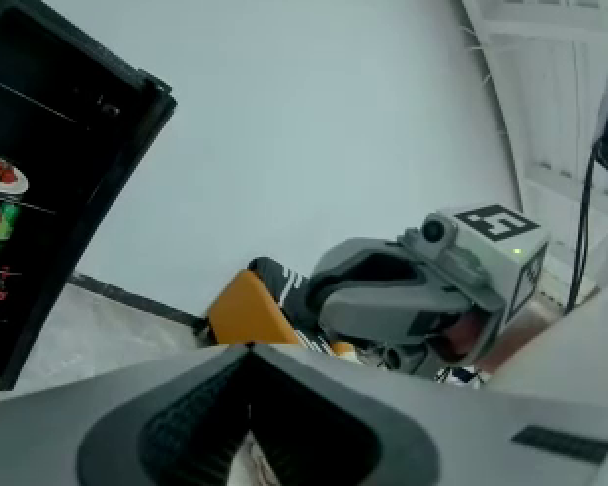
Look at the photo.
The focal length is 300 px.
How far are point (222, 91) and point (322, 101) from each other? Answer in centimetres. Answer in JSON.
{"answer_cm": 52.0}
Compute the depth of point (322, 101) in camera coordinates. Answer in centimetres. Answer in JSON.
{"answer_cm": 138.8}
which of point (222, 91) and point (154, 70) does the camera see from farther away
Answer in JSON.
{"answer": "point (222, 91)"}
How far is point (200, 113) from me, looking through this camera? Answer in centimetres. Answer in JSON.
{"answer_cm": 112.7}
